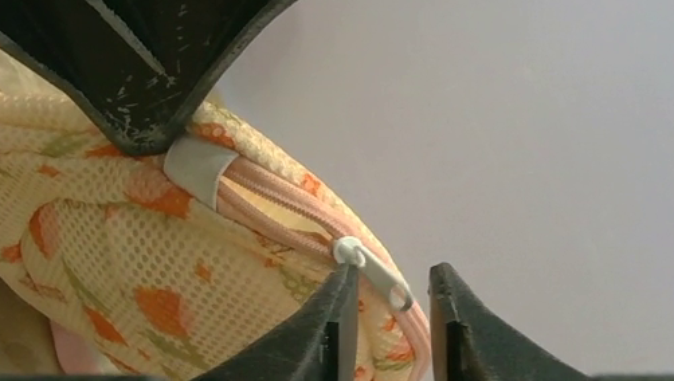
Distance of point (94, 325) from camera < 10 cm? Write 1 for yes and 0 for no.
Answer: 0
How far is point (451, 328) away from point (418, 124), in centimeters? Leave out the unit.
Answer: 52.0
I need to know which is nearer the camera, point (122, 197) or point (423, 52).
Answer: point (122, 197)
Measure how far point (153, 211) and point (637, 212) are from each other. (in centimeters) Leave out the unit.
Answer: 48.3
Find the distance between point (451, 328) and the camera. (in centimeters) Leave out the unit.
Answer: 9.6
